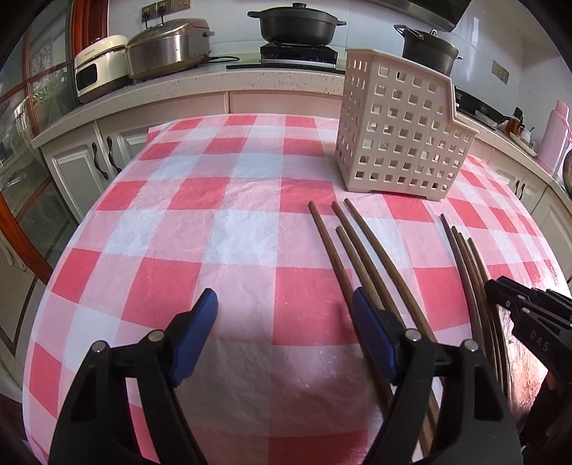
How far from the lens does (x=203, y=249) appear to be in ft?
0.546

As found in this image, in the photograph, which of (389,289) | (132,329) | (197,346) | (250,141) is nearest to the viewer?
(197,346)

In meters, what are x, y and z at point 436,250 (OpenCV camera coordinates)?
(0.145, 0.014, 0.175)

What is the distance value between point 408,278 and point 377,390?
3.57 inches

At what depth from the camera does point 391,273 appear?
155 mm

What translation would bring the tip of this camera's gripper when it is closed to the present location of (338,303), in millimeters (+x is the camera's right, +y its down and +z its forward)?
(36, 11, 10)

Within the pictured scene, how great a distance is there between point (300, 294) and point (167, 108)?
0.469 metres

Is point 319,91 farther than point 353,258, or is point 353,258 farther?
point 319,91

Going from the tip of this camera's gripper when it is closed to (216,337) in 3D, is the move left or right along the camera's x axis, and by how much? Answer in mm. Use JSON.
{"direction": "left", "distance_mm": 42}

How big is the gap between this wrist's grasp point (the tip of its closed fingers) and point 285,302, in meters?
0.014

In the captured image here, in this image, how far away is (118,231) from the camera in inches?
6.87

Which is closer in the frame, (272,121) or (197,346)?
(197,346)

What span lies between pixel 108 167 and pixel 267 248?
615 millimetres

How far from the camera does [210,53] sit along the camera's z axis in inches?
26.63

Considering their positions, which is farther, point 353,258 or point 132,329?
point 353,258

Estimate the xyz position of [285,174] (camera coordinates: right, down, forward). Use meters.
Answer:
(0.000, -0.069, 0.242)

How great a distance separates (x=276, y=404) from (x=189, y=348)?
62 mm

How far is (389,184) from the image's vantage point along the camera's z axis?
21.6cm

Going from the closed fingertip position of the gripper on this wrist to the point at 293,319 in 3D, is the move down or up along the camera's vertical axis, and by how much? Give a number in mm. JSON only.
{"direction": "down", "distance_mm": 18}

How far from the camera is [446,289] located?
0.481ft

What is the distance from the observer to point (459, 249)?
0.576 feet

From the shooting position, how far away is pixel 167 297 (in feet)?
0.445

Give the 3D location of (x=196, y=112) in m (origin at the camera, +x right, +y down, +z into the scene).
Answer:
(-0.188, -0.262, 0.390)

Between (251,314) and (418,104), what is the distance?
0.219 meters

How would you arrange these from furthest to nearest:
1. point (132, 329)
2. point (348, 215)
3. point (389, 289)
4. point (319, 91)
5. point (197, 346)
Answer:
point (319, 91) → point (348, 215) → point (389, 289) → point (132, 329) → point (197, 346)

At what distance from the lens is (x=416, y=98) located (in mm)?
142

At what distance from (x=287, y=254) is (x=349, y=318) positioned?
6.6 centimetres
